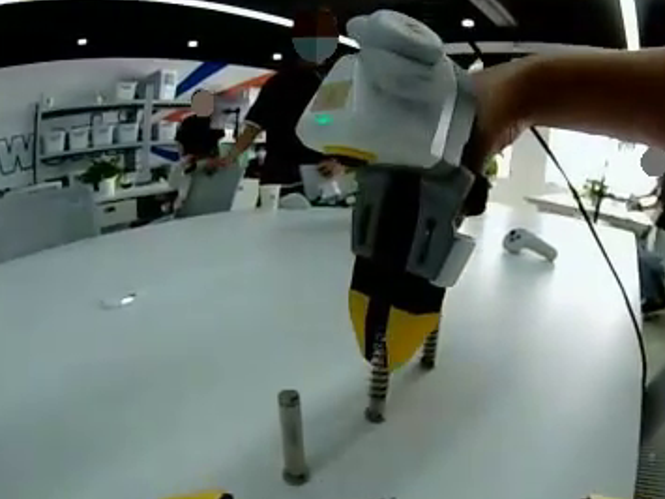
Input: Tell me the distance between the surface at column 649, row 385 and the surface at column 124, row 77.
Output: 18 feet.
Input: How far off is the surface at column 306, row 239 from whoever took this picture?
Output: 3 feet.
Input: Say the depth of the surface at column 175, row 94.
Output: 15 feet.
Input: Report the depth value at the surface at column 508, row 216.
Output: 5 feet.
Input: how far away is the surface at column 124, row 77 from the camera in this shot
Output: 14 feet.
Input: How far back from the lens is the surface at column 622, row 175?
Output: 11 feet.
